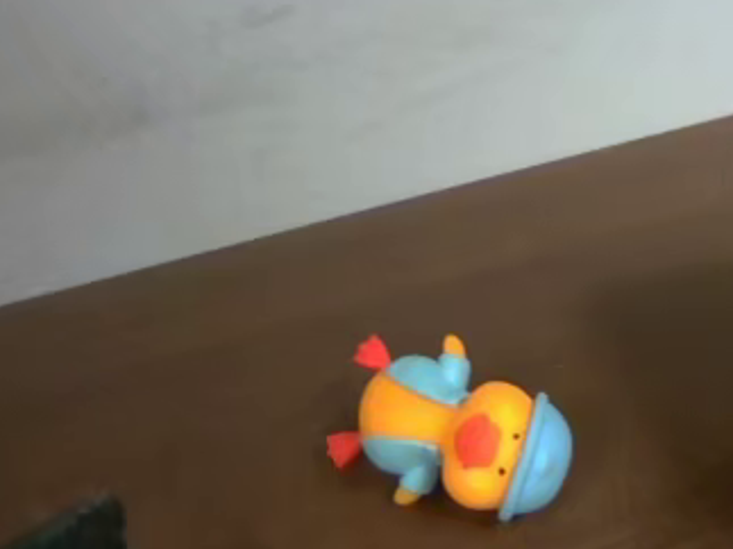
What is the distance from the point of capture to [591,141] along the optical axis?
0.609 meters

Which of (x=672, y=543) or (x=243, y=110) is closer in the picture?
(x=672, y=543)

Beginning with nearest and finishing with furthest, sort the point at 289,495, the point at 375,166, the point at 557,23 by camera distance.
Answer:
the point at 289,495 → the point at 557,23 → the point at 375,166

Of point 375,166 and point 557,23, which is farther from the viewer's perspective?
point 375,166

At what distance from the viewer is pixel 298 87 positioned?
58.4 centimetres

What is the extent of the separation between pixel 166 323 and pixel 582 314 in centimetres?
29.6

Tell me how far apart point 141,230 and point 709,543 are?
1.647 ft

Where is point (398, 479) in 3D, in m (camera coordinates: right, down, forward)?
(0.016, 0.096, 0.348)

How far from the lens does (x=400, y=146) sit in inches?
23.92

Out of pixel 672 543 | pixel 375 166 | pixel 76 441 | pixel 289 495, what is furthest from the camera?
pixel 375 166

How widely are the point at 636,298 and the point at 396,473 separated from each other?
185 millimetres

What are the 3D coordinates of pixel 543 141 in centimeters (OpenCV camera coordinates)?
(15.0, -11.3, 60.8)

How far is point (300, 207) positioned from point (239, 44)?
0.449ft

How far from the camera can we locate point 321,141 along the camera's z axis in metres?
0.605

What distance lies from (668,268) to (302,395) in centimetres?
23.0

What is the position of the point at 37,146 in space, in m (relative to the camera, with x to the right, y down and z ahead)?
(-0.243, -0.097, 0.602)

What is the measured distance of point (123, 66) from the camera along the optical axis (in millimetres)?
575

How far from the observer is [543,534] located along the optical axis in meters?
0.294

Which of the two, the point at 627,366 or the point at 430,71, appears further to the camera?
the point at 430,71

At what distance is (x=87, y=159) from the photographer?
607 mm

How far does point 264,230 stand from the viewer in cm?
63.8

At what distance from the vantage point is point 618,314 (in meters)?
0.406

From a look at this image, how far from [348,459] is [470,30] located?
35.8 cm
